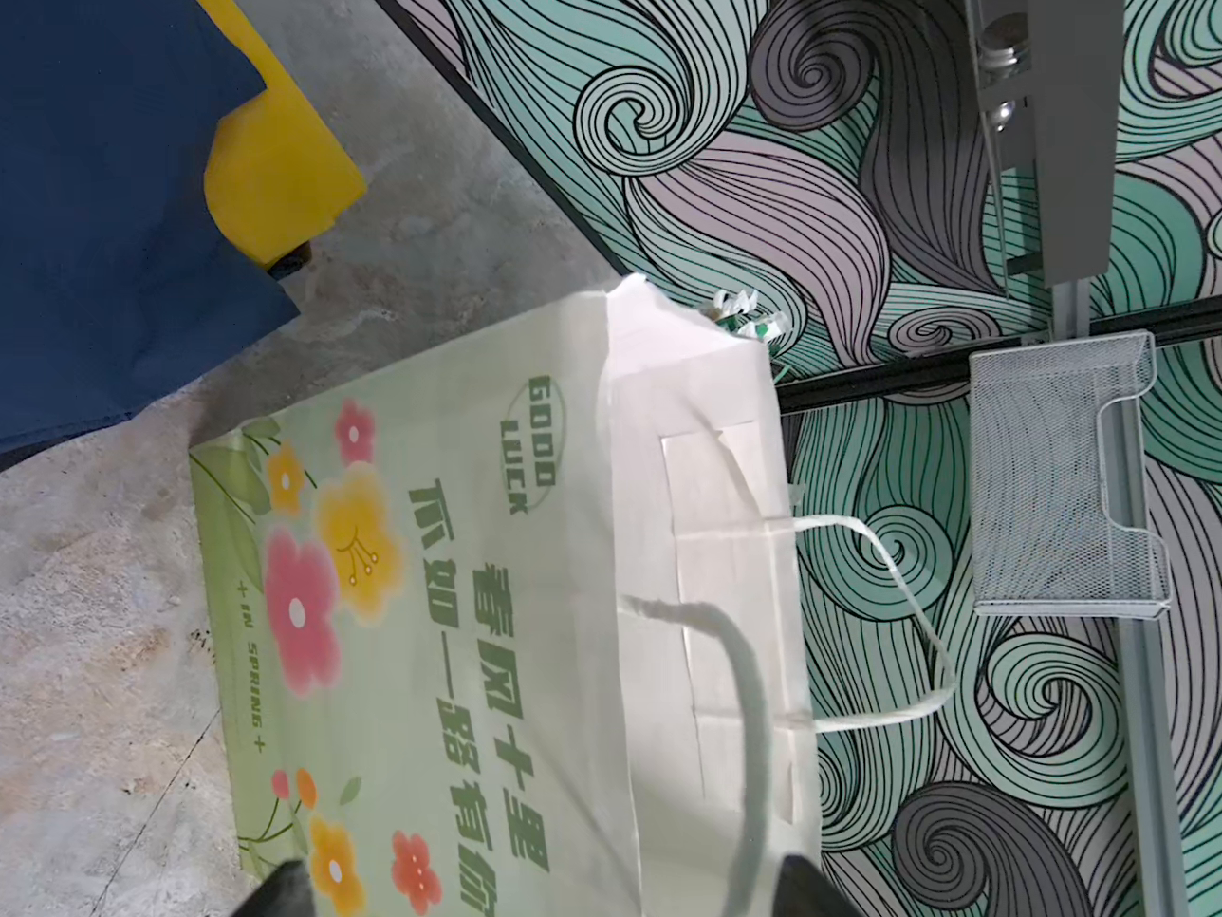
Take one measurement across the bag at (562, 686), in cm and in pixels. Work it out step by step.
Physical size ≈ 27.7 cm
Endpoints: (224, 729), (803, 657)
Size in the image = √((803 − 224)² + (729 − 657)²) = 583 px
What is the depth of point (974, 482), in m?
0.70
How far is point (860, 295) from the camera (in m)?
0.75
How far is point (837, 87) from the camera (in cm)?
52.4
